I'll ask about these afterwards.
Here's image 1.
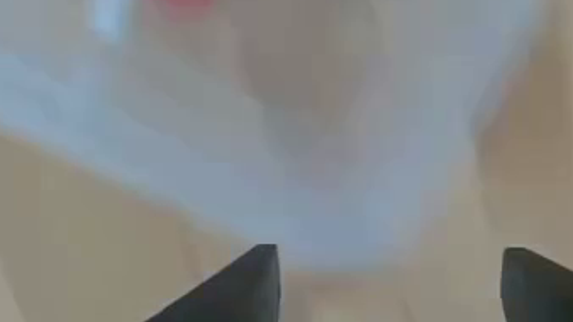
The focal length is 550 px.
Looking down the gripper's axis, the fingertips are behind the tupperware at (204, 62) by 15 centimetres.
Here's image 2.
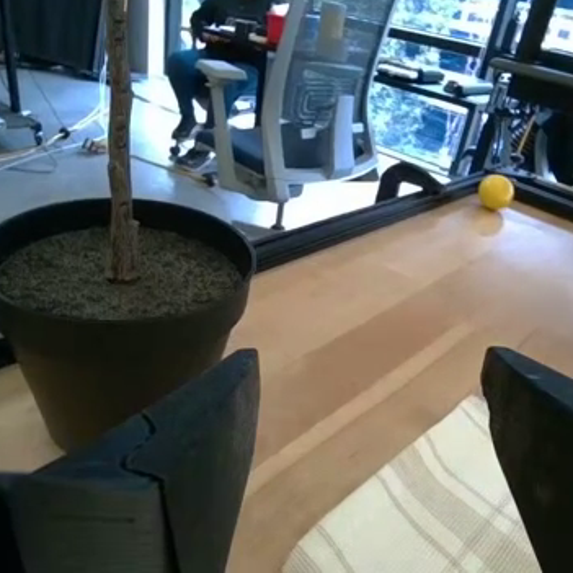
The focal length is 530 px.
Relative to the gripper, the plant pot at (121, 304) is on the left.
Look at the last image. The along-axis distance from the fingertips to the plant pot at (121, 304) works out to 10 centimetres.
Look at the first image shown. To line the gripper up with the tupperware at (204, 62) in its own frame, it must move 3 centimetres up.
